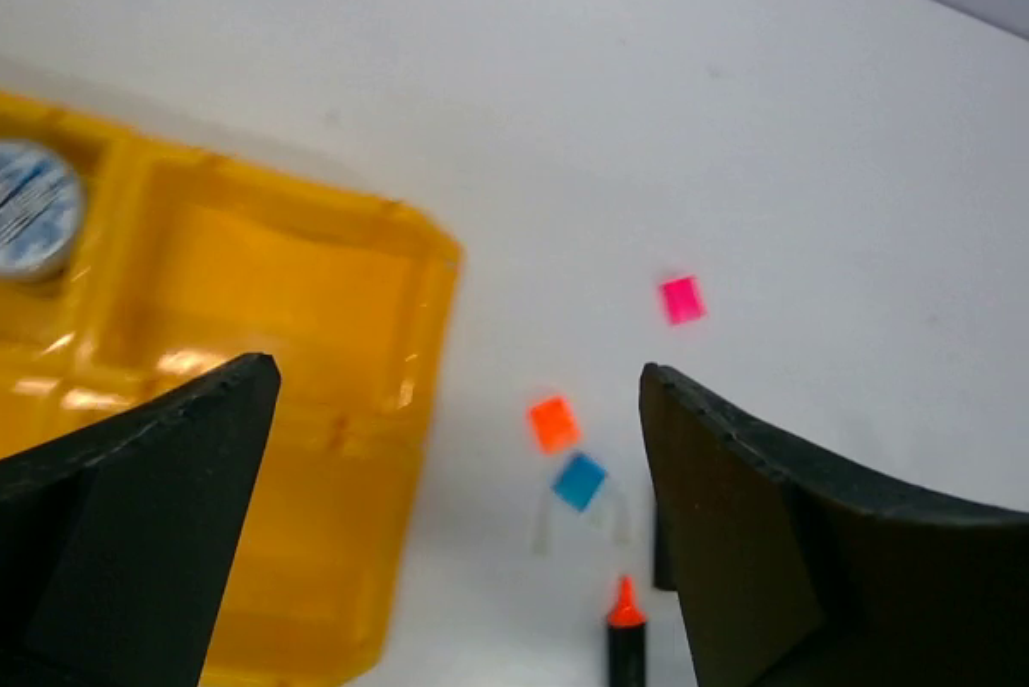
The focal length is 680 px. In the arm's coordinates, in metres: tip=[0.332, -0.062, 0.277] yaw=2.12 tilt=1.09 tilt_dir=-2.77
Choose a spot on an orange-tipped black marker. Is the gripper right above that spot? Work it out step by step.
Orange-tipped black marker: at (627, 622)
Going straight down, the gripper lands at: (324, 399)
Error right in the image ≈ 0.195 m
Error up in the image ≈ -0.139 m
Image right, in the arm's axes = (cos(yaw), sin(yaw)) = (cos(2.12), sin(2.12)) = (-0.522, 0.853)
Image up, in the arm's axes = (-sin(yaw), cos(yaw)) = (-0.853, -0.522)
Move = error right · image right + error up · image up = 0.195 · (-0.522, 0.853) + (-0.139) · (-0.853, -0.522) = (0.017, 0.239) m
Target = tip + move = (0.332, -0.062) + (0.017, 0.239) = (0.349, 0.177) m
Length of the move = √(0.017² + 0.239²) = 0.240 m
Lined up (within 0.02 m)? 0.240 ≥ 0.02, so no
